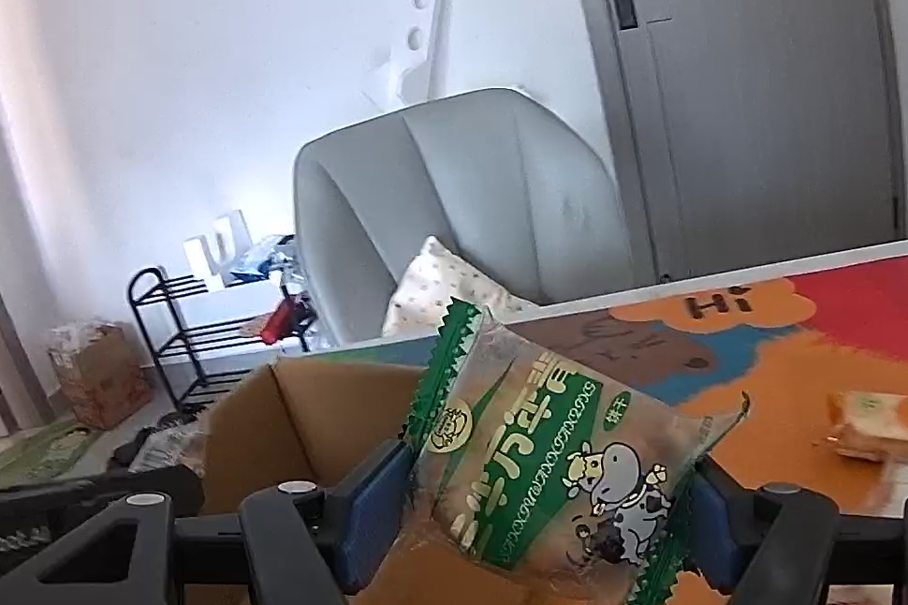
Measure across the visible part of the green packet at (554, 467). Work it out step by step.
Actual size ≈ 4.1 cm
Opposite edges: (513, 576), (592, 371)
Size in the image = √((592 − 513)² + (576 − 371)²) = 220 px
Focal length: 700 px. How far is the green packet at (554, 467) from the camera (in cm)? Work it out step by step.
Distance = focal length × actual size / size in the image = 700 × 4.1 / 220 = 13.0 cm
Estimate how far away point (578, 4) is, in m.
1.81
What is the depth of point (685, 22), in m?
1.80
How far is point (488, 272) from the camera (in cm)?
101.7
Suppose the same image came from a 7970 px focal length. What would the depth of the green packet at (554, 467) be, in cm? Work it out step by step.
Distance = focal length × actual size / size in the image = 7970 × 4.1 / 220 = 148.5 cm
